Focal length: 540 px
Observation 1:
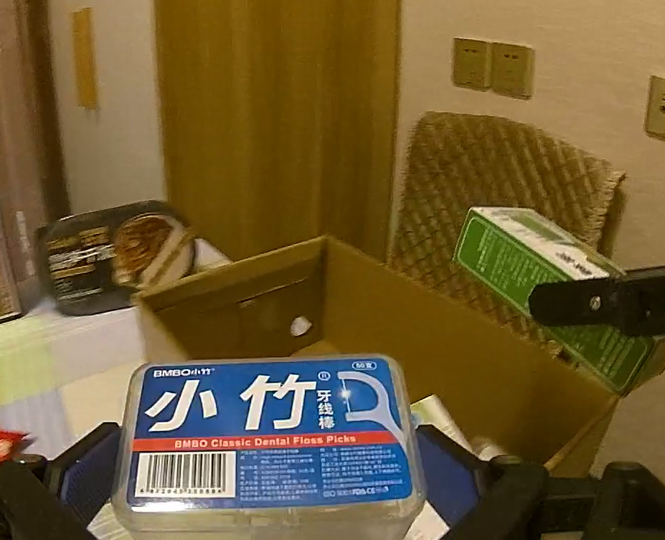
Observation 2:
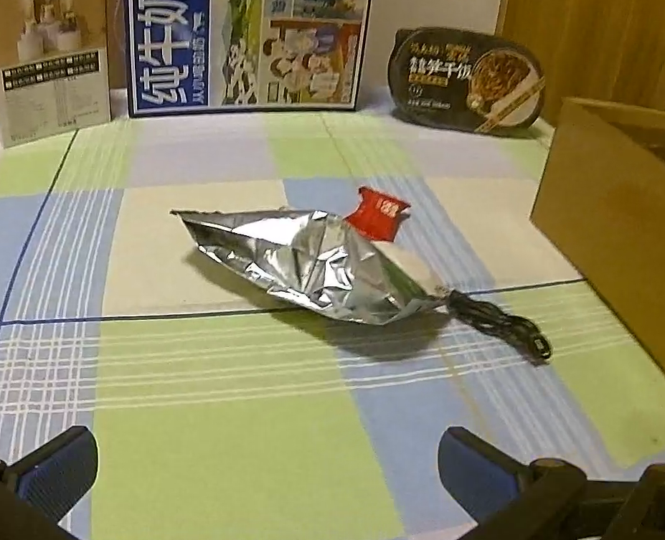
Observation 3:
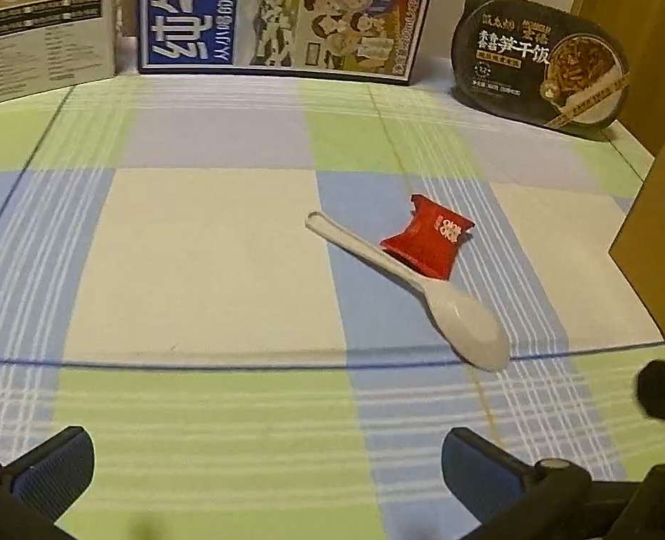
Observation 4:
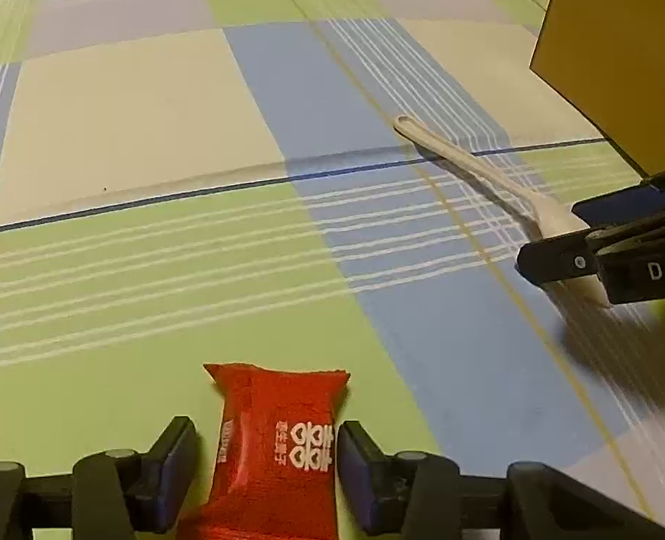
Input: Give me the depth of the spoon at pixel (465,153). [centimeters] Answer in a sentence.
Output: The spoon at pixel (465,153) sits about 27.8 cm away.
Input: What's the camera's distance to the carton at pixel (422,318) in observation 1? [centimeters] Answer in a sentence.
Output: It's 46.8 cm away.
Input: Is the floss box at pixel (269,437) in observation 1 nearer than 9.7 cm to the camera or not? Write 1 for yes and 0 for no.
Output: 0
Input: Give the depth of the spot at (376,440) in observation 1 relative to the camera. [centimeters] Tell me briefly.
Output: Looks like 13.1 cm.
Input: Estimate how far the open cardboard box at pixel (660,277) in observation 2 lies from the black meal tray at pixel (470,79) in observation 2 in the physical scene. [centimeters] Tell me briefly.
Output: approx 37.1 cm
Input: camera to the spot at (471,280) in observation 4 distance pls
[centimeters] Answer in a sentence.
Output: It's about 22.9 cm away.
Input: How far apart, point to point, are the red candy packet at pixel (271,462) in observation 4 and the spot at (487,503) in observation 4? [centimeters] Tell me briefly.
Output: Looks like 6.8 cm.
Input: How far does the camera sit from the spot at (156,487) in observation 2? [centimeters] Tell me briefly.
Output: Looks like 23.2 cm.
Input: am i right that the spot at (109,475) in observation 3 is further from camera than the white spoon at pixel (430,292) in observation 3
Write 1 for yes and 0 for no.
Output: 0
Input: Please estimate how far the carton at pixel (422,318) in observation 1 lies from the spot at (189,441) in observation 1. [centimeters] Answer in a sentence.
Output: It comes to 36.1 cm.
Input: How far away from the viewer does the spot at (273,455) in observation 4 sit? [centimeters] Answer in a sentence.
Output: That's 14.3 cm.
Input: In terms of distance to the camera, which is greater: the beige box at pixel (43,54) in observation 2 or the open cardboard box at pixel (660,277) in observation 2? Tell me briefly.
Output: Farther: the beige box
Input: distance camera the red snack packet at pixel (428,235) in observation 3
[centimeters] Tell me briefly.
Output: Close to 32.5 cm.
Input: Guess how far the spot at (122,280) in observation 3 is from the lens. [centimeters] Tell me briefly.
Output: Maybe 27.9 cm.
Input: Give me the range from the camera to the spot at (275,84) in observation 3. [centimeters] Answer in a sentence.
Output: The depth is 48.5 cm.
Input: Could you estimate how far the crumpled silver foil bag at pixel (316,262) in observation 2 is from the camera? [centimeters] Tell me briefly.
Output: Estimated at 33.5 cm.
